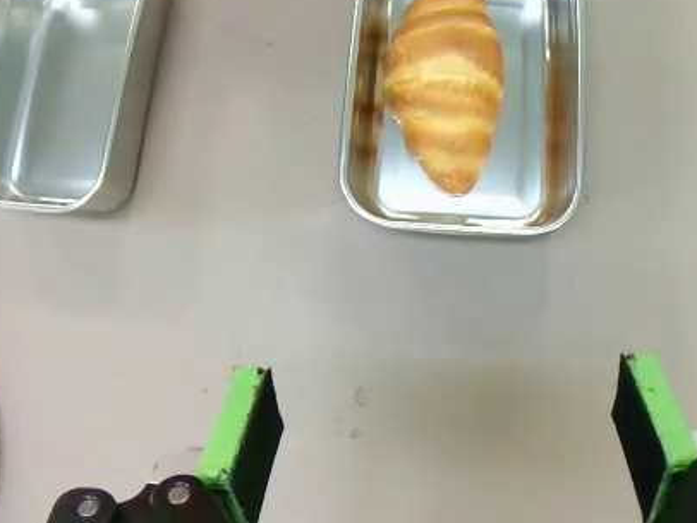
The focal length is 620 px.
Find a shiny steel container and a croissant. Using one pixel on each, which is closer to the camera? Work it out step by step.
Shiny steel container: at (526, 192), depth ≈ 36.7 cm
Croissant: at (442, 69), depth ≈ 33.1 cm
Depths: 33.1 < 36.7
Closer: croissant
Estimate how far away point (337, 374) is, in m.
0.354
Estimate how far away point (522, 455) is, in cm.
34.2
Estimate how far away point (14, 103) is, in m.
0.377
